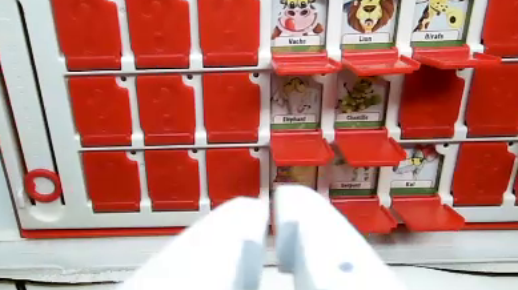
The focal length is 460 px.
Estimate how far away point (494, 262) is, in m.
0.253
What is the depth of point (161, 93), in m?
0.218
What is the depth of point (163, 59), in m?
0.210
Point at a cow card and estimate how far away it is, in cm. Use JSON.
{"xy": [297, 4], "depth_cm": 20.6}
